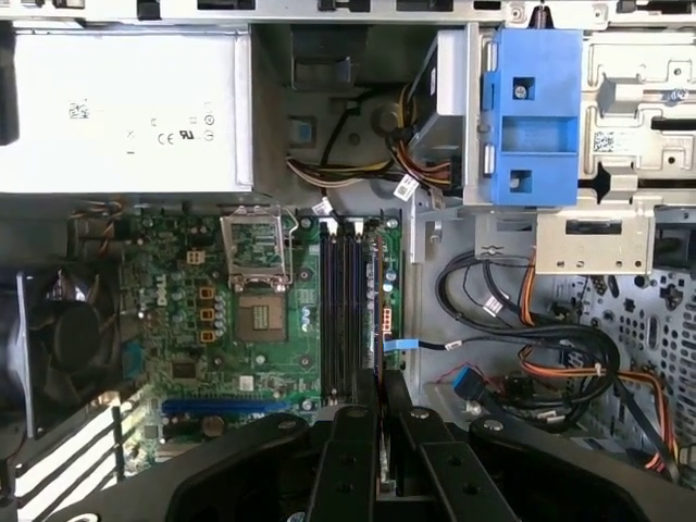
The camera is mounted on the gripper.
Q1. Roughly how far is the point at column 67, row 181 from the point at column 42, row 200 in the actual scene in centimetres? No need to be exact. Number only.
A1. 7

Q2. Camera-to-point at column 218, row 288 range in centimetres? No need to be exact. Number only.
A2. 36

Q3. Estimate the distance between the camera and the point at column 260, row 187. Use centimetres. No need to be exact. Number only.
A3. 23

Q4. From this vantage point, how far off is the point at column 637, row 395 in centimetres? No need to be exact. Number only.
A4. 28

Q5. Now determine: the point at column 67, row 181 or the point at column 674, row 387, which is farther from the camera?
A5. point at column 674, row 387

